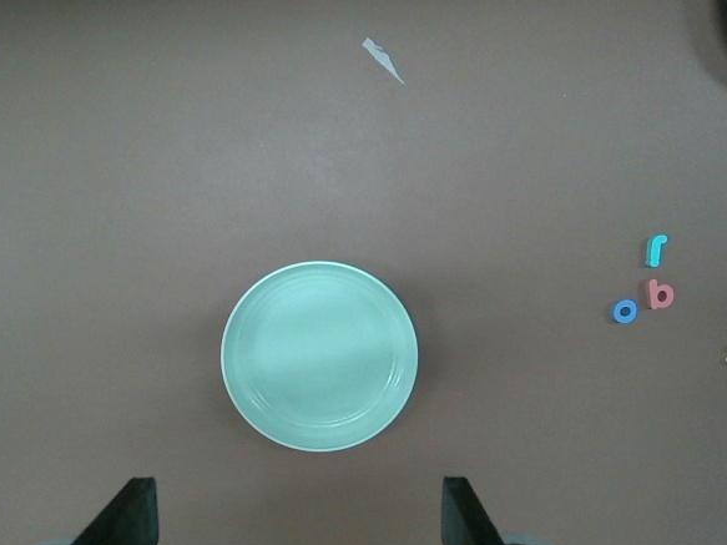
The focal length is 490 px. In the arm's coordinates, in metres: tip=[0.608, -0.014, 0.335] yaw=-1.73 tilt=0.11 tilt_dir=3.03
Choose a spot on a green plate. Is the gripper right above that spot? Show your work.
Green plate: pixel (318, 358)
Spot straight below the gripper: (320, 301)
Offset right in the image ≈ -0.003 m
Offset up in the image ≈ -0.059 m
Image right, in the arm's axes = (cos(yaw), sin(yaw)) = (cos(-1.73), sin(-1.73)) = (-0.159, -0.987)
Image up, in the arm's axes = (-sin(yaw), cos(yaw)) = (0.987, -0.159)
Move = offset right × image right + offset up × image up = -0.003 × (-0.159, -0.987) + (-0.059) × (0.987, -0.159) = (-0.058, 0.012) m
Goal = tip + move = (0.608, -0.014) + (-0.058, 0.012) = (0.550, -0.002) m
Distance to move = √((-0.058)² + 0.012²) = 0.059 m
Lined up (within 0.02 m)? 0.059 ≥ 0.02, so no
